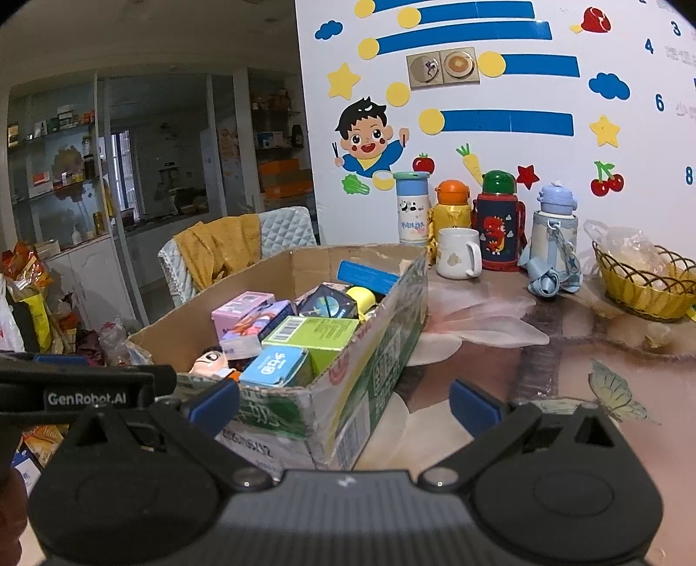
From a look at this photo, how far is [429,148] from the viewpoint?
2.221 feet

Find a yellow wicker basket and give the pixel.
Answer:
[644, 287]

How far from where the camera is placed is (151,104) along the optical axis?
254.5 centimetres

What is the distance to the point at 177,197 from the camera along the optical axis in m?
3.674

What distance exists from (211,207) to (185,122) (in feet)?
4.596

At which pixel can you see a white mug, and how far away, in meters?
(456,252), 0.559 meters

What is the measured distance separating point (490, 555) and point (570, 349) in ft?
1.291

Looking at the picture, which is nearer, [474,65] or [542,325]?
[542,325]

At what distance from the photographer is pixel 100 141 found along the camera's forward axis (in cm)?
162.8

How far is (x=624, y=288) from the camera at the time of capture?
37.3 cm

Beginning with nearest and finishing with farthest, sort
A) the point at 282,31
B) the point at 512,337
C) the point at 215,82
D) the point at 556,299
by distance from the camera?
the point at 512,337 → the point at 556,299 → the point at 282,31 → the point at 215,82

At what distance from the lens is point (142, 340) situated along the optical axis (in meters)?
0.260

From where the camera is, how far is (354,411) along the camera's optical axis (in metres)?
0.218

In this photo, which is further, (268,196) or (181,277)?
(268,196)

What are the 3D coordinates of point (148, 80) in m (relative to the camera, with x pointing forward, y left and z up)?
(1.890, 1.733, 1.947)

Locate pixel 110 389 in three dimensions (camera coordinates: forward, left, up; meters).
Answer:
(0.111, 0.105, -0.038)

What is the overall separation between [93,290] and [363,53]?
6.545ft

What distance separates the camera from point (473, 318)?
0.439 meters

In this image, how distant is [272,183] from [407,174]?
246.9 centimetres
